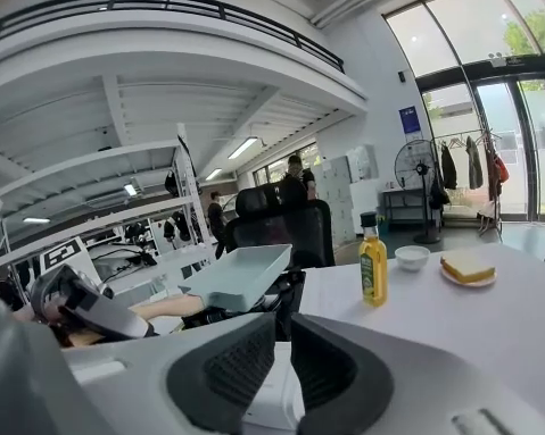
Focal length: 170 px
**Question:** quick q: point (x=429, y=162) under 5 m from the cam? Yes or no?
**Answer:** Yes.

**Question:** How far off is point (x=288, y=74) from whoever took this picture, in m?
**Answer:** Approx. 1.67 m.

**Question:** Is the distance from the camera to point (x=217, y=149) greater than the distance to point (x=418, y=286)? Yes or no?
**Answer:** Yes.

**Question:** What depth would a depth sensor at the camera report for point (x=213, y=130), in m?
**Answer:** Approx. 3.21 m.

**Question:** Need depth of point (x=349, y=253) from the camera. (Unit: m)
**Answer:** Approx. 2.67 m.

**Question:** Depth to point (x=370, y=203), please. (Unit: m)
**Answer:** Approx. 2.90 m.

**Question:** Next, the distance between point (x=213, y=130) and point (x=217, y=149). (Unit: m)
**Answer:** Approx. 0.69 m.

